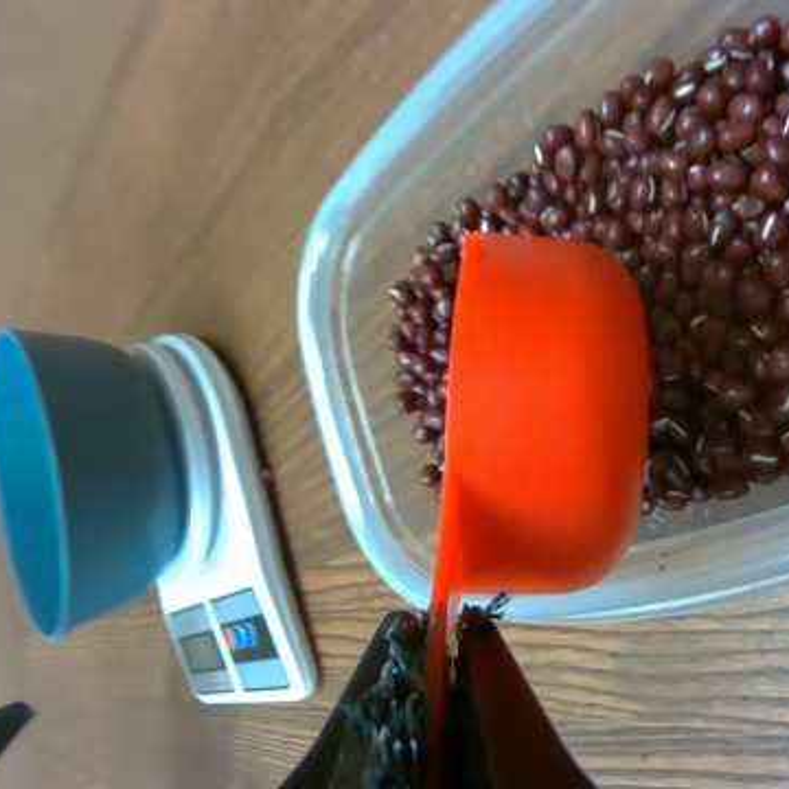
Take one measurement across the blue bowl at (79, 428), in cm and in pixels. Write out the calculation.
True span ≈ 13.8 cm
Edge pixels: (64, 336), (110, 609)
Span in pixels = √((110 - 64)² + (609 - 336)²) = 277 px
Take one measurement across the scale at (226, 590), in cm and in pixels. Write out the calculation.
True span ≈ 21.2 cm
Edge pixels: (156, 337), (256, 703)
Span in pixels = √((256 - 156)² + (703 - 337)²) = 379 px
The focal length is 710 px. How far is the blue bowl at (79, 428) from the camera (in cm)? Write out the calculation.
Distance = focal length · true span / span in pixels = 710 · 13.8 / 277 = 35.4 cm
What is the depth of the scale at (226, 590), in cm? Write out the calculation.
Distance = focal length · true span / span in pixels = 710 · 21.2 / 379 = 39.7 cm
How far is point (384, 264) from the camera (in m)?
0.203
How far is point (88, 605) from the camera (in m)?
0.344
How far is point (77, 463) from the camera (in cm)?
32.1
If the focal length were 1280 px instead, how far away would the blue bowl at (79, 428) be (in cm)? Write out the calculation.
Distance = focal length · true span / span in pixels = 1280 · 13.8 / 277 = 63.8 cm
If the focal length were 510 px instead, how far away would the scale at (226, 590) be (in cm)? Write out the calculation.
Distance = focal length · true span / span in pixels = 510 · 21.2 / 379 = 28.5 cm
